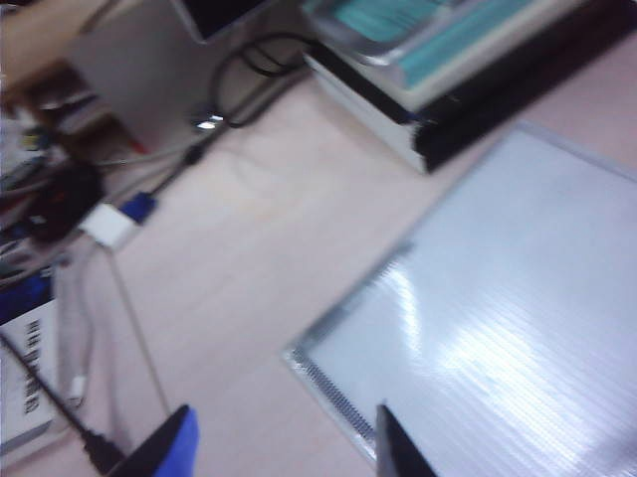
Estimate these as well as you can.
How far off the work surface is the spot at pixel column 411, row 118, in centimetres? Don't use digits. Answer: five centimetres
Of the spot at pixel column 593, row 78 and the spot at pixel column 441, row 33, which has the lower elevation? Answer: the spot at pixel column 593, row 78
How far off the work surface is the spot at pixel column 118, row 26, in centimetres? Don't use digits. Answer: sixteen centimetres
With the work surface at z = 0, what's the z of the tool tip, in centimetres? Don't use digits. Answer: twenty-five centimetres
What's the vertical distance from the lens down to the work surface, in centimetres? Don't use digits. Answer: thirty-five centimetres
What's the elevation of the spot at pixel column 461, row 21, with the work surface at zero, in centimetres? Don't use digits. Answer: ten centimetres
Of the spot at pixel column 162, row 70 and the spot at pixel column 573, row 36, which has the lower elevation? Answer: the spot at pixel column 573, row 36
